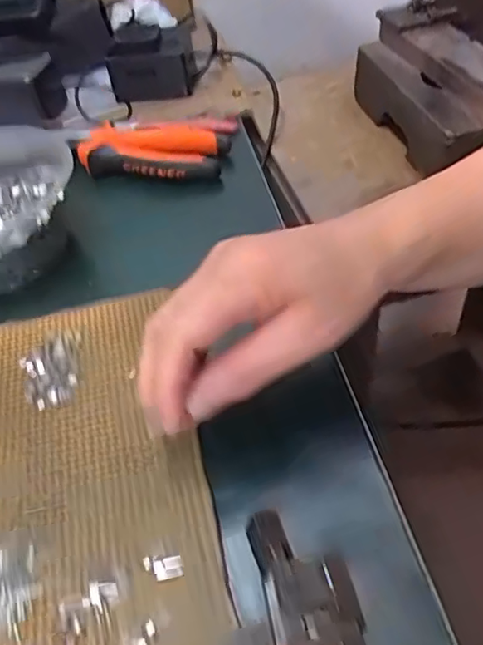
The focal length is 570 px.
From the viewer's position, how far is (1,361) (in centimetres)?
34.2

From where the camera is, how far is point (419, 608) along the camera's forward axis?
0.243m

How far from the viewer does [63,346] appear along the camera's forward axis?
1.114 ft

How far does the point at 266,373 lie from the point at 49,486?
0.417ft

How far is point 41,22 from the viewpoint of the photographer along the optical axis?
1.760ft

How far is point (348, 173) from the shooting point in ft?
1.570

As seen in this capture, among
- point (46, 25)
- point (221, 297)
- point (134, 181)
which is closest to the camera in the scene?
point (221, 297)

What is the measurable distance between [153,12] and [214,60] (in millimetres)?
110

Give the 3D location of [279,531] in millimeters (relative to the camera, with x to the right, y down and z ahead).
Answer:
(17, 91, 254)

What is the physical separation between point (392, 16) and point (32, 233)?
357 millimetres

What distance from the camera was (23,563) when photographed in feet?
0.852

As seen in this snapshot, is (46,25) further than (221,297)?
Yes

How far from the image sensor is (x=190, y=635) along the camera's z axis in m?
0.235

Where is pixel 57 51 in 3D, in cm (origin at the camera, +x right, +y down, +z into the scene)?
(-18.2, -26.8, 55.9)

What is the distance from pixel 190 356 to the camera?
23.6 cm

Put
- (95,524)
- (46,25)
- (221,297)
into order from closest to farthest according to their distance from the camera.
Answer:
(221,297) < (95,524) < (46,25)

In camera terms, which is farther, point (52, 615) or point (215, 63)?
point (215, 63)

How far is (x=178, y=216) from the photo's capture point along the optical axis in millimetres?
470

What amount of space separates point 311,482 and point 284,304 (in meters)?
0.107

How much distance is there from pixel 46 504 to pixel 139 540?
53 mm

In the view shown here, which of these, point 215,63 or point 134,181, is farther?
point 215,63

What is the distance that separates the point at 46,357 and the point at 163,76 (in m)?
0.330

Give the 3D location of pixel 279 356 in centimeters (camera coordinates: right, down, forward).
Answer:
(1.6, 1.5, 24.9)
